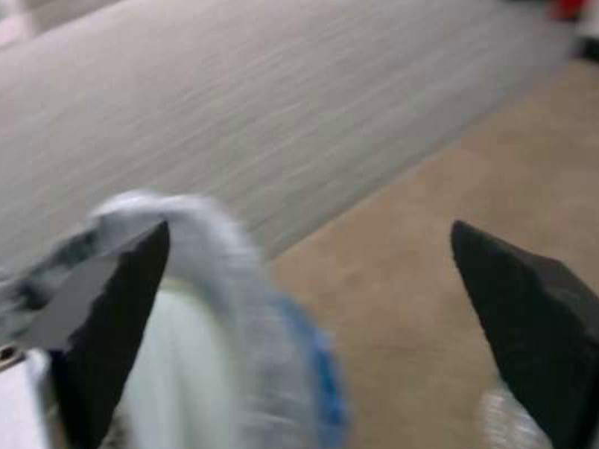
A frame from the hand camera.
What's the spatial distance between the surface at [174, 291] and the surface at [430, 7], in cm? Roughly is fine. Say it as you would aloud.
One hundred forty-three centimetres.
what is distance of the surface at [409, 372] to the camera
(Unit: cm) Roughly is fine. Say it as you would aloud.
Fifty-five centimetres.
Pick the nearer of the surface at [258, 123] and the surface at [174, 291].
The surface at [174, 291].
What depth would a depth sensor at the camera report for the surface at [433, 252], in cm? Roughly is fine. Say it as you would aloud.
Sixty-eight centimetres.
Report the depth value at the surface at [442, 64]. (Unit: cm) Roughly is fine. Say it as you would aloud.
One hundred eleven centimetres.
